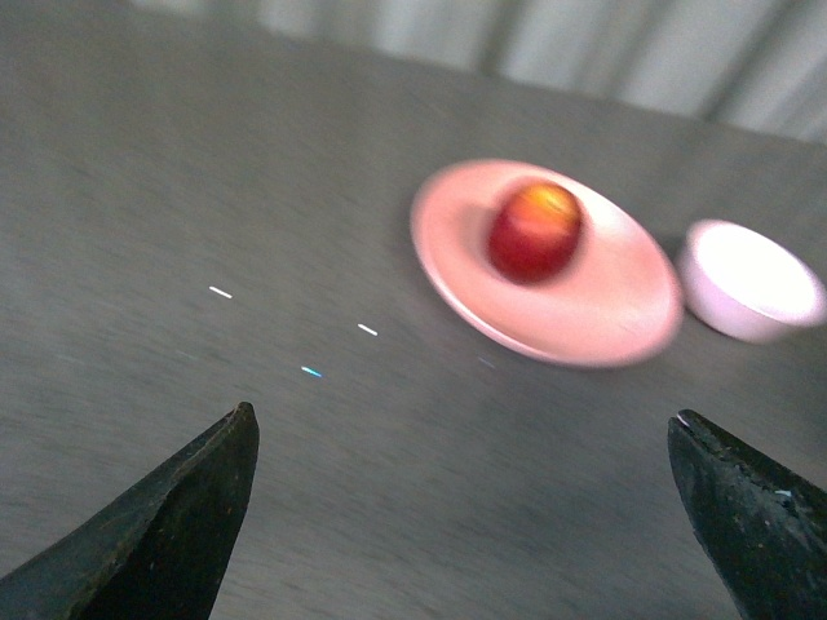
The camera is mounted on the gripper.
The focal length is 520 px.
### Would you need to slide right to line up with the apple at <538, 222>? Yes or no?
Yes

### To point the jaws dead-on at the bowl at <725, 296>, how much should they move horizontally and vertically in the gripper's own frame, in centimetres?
25.2 to the right, 12.8 down

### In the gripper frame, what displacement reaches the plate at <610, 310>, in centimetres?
15.6 to the right, 13.9 down, 29.4 forward

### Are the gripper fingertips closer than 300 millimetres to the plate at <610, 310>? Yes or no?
No

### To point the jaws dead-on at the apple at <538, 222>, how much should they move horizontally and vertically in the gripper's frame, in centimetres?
8.3 to the right, 5.9 down

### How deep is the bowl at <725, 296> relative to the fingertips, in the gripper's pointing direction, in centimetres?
30.0

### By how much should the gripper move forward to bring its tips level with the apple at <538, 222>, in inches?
11.1

